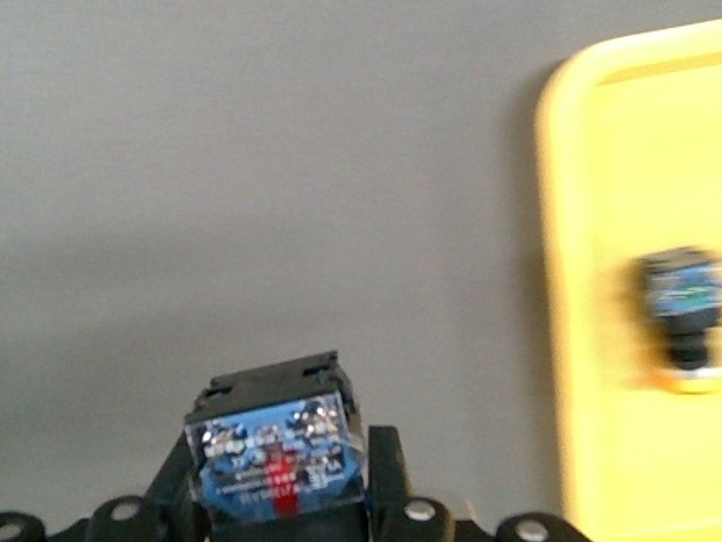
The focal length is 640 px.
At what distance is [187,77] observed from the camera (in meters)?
0.323

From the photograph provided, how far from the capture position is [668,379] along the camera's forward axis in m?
0.360

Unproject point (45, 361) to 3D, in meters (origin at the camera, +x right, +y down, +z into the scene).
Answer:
(-0.191, 0.055, 0.372)

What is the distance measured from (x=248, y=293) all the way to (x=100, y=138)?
0.118m

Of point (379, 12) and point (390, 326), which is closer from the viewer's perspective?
point (379, 12)

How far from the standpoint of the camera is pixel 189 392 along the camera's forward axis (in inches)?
15.04

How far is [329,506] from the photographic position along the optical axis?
0.435 feet

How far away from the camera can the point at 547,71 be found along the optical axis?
32.9cm

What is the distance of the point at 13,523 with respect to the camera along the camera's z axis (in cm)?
10.8

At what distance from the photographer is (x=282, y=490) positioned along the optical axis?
0.132 m

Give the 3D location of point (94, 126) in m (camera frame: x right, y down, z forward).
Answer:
(-0.144, -0.078, 0.329)

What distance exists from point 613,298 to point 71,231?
1.013 ft

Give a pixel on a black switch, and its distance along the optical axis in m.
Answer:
(277,465), 0.131 m

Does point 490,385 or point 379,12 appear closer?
point 379,12

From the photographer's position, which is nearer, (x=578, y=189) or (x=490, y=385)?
(x=578, y=189)

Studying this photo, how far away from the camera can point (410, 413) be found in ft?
1.287

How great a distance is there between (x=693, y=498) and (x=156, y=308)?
13.93 inches
